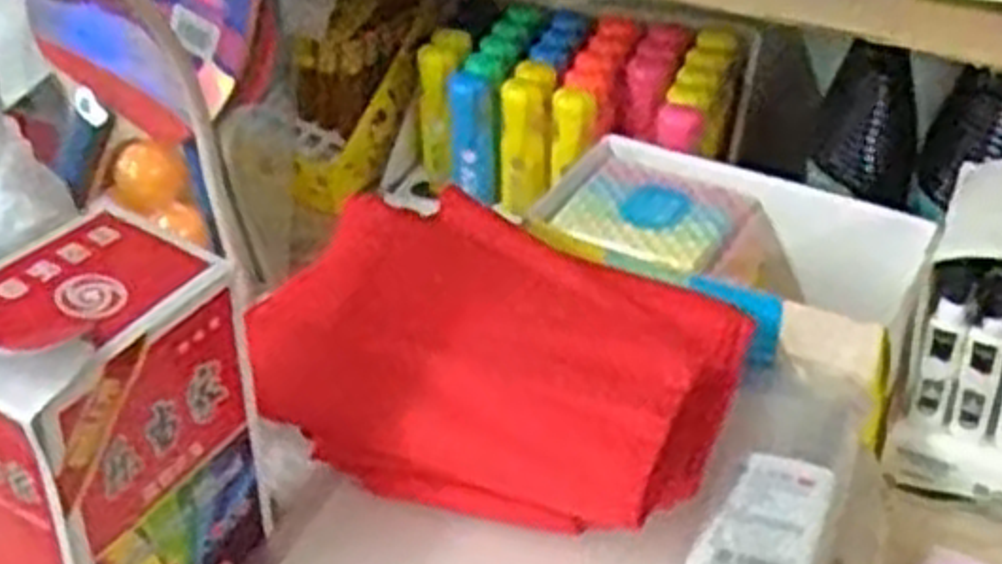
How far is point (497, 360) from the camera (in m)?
0.54
